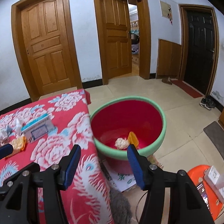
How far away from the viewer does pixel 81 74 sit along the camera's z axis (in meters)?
1.573

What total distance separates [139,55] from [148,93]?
1.014 m

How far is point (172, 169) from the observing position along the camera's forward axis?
2.027 feet

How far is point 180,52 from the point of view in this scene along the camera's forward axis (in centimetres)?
172.8

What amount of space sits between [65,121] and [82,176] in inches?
7.04

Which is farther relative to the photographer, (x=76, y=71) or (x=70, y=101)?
(x=76, y=71)

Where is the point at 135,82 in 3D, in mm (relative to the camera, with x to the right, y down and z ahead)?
(445, -563, 1902)

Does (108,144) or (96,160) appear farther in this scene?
(108,144)

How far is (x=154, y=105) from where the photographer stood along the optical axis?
335mm

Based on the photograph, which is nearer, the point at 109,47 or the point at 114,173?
the point at 114,173

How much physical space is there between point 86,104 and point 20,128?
24.1cm

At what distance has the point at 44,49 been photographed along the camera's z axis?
1.260m

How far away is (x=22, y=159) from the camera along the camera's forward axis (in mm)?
174

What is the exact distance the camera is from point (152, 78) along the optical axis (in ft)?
6.744

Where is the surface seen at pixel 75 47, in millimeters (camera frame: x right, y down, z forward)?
(-510, -973, 1288)

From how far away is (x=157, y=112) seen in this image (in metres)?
0.322

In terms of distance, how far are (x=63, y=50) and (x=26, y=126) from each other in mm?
1700
